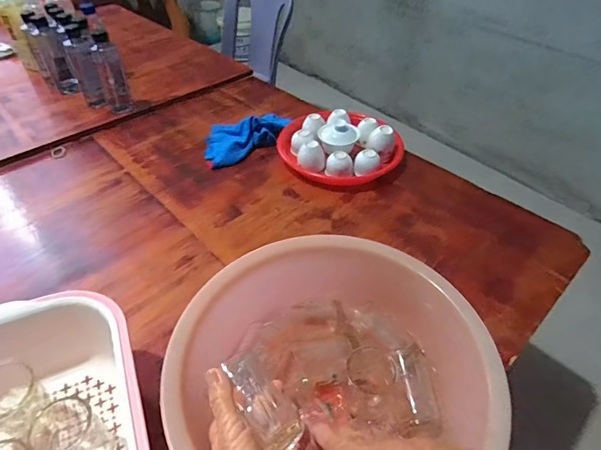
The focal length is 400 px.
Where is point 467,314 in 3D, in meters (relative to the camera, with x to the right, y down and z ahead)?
(0.183, 0.099, 0.437)

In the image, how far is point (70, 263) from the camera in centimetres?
62.9

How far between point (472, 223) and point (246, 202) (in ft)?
1.32

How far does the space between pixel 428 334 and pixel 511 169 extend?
1385mm

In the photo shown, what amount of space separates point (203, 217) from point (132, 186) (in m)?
0.17

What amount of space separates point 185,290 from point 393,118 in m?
1.70

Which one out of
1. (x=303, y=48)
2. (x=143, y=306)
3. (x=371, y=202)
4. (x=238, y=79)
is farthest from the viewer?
(x=303, y=48)

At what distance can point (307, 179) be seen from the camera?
77.3 cm

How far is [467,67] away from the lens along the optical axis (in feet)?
5.13

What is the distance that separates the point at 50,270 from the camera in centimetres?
61.5

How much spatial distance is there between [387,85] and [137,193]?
5.065 feet

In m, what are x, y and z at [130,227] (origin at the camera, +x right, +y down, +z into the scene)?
(-0.291, 0.005, 0.684)

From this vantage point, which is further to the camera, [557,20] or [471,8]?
[471,8]

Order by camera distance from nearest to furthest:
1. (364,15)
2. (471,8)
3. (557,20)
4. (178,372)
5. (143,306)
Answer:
(178,372) < (143,306) < (557,20) < (471,8) < (364,15)

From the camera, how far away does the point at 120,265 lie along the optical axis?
62.7 cm

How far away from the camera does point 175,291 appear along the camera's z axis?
23.22 inches

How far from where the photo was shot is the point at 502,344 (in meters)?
0.54

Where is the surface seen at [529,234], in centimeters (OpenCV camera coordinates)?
(37.1, 1.6, 64.6)

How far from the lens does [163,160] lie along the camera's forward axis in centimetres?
82.3

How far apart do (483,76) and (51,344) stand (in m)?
1.62

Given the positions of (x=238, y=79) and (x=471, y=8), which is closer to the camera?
(x=238, y=79)

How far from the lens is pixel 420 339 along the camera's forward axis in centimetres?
48.4

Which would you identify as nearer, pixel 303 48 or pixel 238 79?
pixel 238 79
